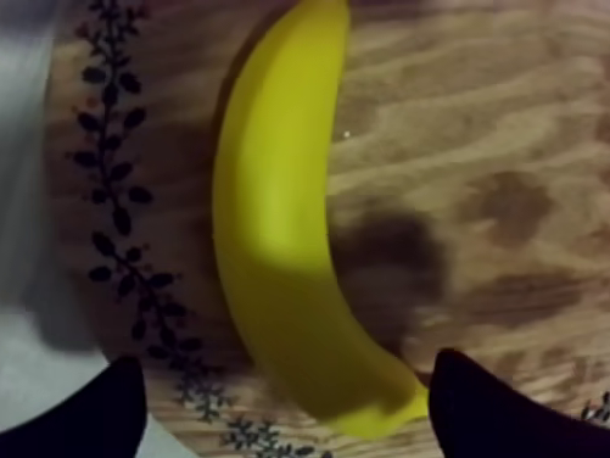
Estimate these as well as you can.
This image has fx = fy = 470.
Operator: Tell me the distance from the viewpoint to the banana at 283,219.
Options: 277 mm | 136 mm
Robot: 136 mm
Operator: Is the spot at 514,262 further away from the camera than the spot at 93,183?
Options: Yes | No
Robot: Yes
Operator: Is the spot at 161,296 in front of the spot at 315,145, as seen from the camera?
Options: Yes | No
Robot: No
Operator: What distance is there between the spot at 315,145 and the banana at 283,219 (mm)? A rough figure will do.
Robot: 24 mm
